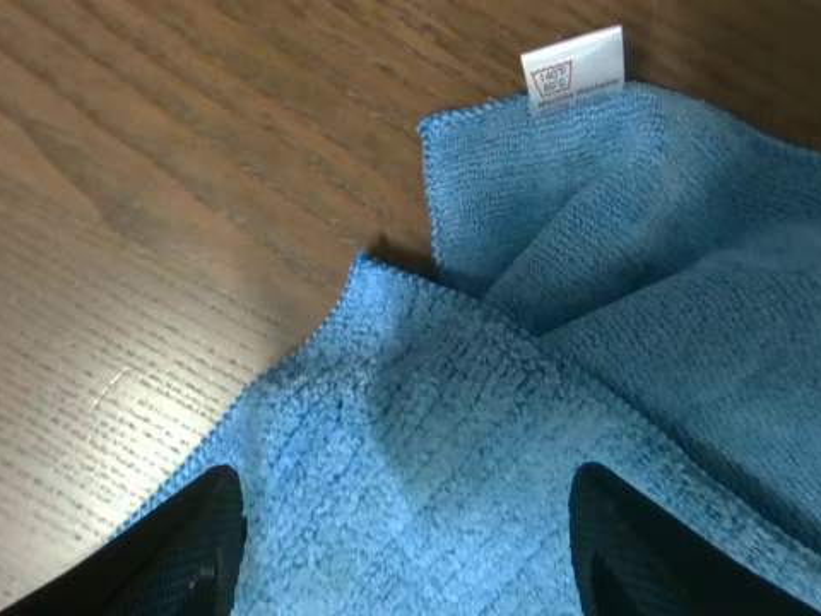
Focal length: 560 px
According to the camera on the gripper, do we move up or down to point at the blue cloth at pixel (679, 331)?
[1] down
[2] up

2

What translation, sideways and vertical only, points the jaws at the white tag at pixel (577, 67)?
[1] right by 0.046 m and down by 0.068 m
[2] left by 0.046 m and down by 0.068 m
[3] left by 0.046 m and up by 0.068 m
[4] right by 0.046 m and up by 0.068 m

4

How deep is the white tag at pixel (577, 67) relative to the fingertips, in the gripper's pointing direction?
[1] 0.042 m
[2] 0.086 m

2

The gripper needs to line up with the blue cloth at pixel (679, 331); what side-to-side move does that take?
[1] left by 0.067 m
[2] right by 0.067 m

2

